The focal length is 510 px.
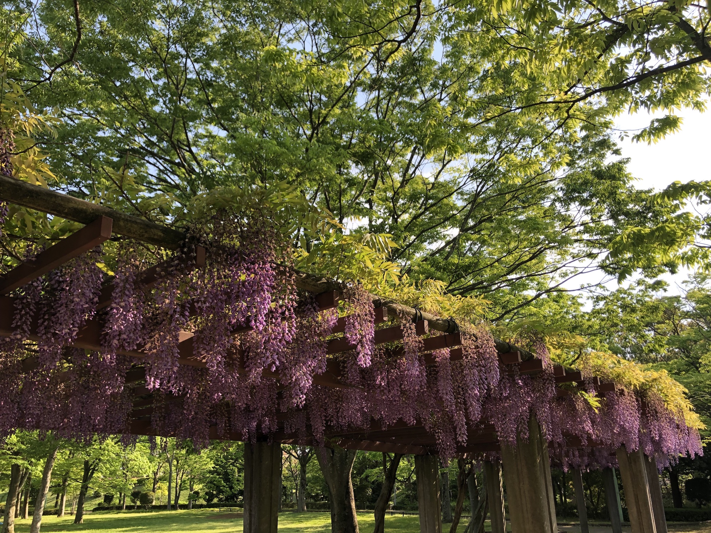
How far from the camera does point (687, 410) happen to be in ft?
27.9

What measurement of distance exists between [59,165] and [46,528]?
58.0 ft

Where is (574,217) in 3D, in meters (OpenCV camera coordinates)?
(4.01, -0.90, 9.38)

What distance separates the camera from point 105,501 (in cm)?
3322

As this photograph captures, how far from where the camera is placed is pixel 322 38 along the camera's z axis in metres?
7.49

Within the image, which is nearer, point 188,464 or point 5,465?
point 5,465

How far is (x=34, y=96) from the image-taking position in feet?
19.7

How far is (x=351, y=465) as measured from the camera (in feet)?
31.0

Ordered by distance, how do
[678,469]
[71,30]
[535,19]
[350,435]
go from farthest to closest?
[678,469], [350,435], [71,30], [535,19]

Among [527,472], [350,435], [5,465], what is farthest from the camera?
[5,465]

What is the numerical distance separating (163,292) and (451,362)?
8.83 ft

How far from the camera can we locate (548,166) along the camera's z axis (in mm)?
8789

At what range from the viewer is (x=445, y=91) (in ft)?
25.9

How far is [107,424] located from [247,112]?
14.2ft

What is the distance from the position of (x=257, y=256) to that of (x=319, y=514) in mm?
24819

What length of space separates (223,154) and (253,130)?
4.26ft

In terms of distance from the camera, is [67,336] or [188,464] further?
[188,464]

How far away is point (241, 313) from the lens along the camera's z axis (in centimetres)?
258

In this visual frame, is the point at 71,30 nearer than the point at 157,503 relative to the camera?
Yes

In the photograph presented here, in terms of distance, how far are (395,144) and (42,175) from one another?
5729mm

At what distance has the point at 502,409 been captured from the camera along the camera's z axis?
4.97m

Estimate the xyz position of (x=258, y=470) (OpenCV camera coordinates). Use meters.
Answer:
(-1.32, 2.77, 6.95)

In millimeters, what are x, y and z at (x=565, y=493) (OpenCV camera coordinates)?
(9569, 10374, 23344)
